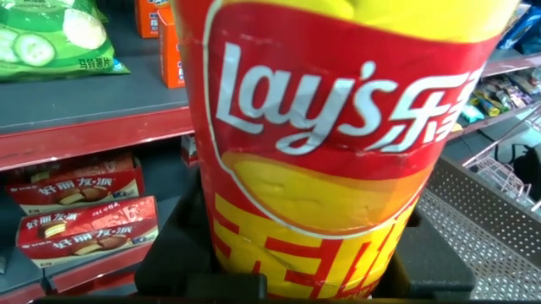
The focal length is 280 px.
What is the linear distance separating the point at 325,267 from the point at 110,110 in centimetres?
36.5

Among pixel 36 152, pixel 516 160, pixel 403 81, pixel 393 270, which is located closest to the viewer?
pixel 403 81

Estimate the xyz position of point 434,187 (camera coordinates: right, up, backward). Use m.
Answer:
(0.343, -0.076, -0.563)

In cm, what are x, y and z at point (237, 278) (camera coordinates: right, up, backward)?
(-0.7, -3.1, -6.8)

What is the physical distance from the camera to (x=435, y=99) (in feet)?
0.154

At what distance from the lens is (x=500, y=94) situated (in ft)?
4.868

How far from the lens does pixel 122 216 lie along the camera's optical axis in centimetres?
56.6

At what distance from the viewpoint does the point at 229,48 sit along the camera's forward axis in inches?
1.82

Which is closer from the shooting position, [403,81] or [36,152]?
[403,81]

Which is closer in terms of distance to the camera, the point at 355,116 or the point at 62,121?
the point at 355,116

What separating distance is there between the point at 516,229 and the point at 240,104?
0.665 metres

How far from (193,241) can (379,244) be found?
0.049 m

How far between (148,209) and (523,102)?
1.986 m

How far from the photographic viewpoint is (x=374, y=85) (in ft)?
0.145

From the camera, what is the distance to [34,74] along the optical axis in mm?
342

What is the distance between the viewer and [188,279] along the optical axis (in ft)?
0.224

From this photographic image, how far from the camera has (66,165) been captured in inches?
23.66

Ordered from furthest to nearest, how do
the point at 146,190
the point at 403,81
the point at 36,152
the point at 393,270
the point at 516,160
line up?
the point at 516,160 > the point at 146,190 > the point at 36,152 > the point at 393,270 > the point at 403,81

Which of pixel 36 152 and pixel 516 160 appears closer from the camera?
pixel 36 152

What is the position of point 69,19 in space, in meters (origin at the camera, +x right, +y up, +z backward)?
(-0.234, 0.156, -0.337)

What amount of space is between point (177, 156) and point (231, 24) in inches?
31.75

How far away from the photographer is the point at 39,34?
1.068 ft

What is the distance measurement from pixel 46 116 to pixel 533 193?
89.81 inches
